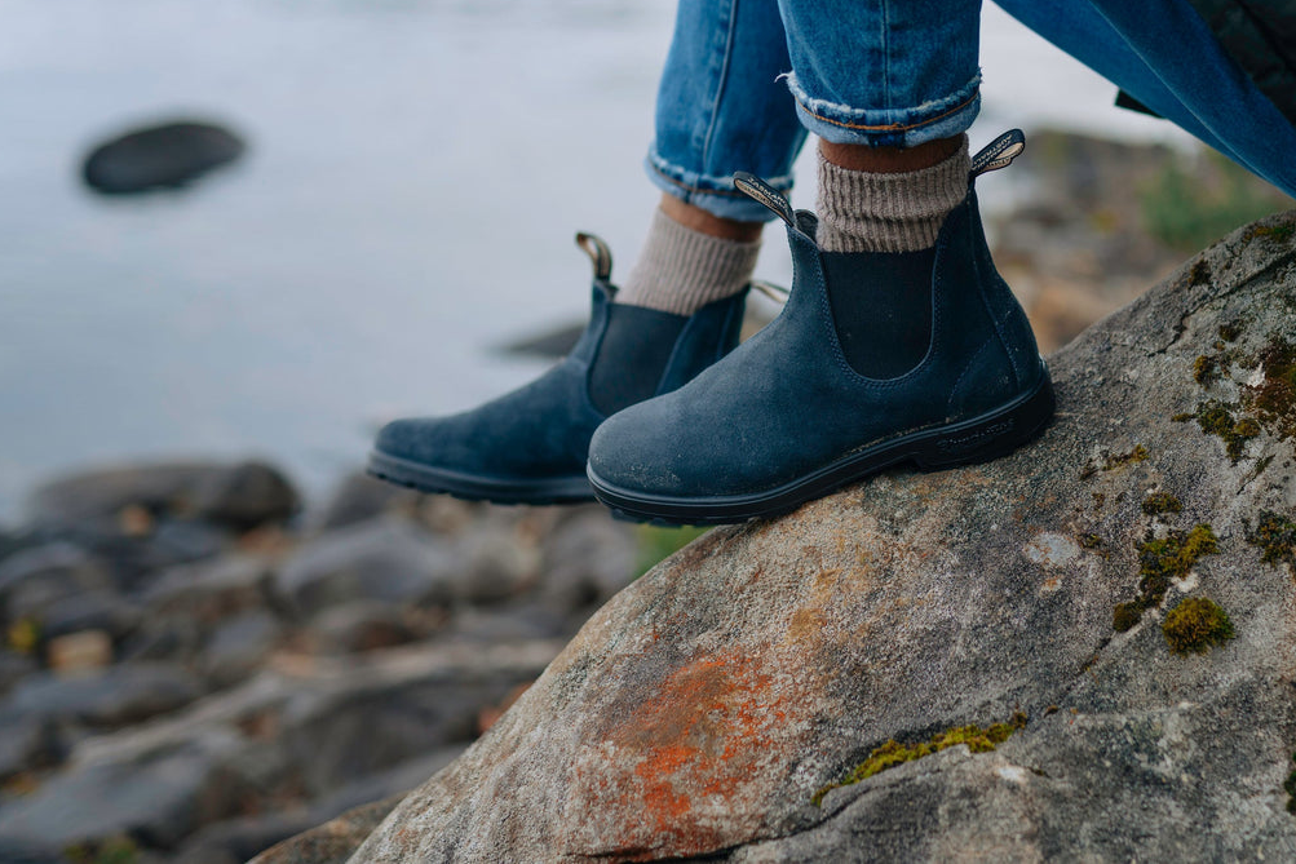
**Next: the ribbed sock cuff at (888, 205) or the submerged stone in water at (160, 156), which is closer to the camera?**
ribbed sock cuff

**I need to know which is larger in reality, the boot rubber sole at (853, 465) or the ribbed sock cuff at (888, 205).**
boot rubber sole

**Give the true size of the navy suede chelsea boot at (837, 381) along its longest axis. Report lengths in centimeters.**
26.1

